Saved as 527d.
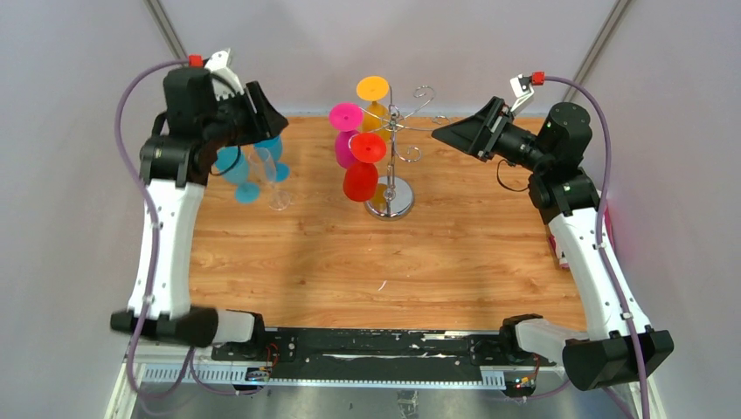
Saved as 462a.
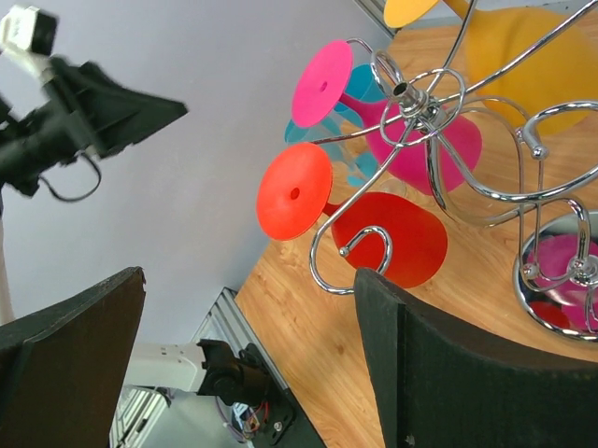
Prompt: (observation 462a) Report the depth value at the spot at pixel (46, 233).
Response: About 0.745 m.

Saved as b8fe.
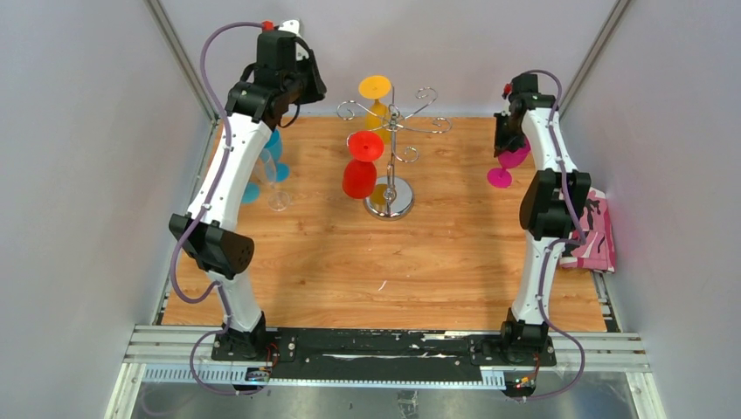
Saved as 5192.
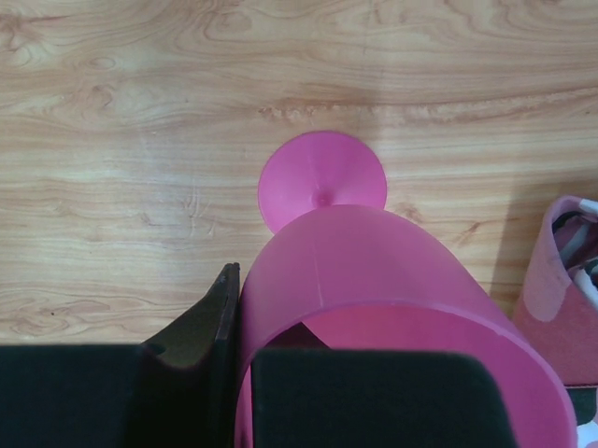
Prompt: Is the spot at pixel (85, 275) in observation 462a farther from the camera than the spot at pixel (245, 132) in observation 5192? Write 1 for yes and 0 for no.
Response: 1

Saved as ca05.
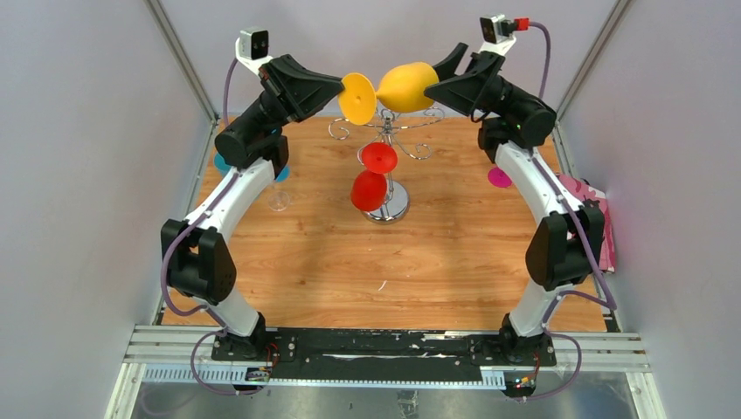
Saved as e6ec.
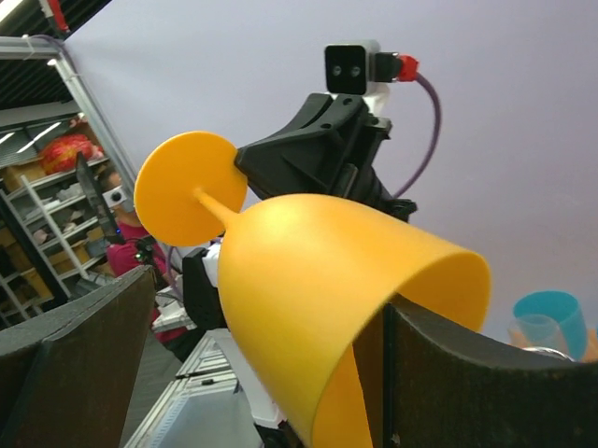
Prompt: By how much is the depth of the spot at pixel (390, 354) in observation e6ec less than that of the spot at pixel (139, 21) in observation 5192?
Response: 0.095 m.

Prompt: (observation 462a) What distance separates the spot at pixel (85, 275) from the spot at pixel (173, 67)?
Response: About 0.464 m.

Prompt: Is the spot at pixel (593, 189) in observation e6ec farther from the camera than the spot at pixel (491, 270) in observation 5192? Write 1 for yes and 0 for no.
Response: 1

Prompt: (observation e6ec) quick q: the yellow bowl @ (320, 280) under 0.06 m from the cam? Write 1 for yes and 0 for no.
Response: 0

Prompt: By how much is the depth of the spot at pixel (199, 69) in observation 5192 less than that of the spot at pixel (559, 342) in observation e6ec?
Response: 0.317 m.

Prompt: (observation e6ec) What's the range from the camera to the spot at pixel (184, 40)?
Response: About 0.770 m.

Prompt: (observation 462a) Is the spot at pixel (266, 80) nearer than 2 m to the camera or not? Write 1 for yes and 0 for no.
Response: 1

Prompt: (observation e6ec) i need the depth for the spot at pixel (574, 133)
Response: About 0.687 m.

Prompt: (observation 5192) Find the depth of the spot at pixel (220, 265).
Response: About 0.256 m.

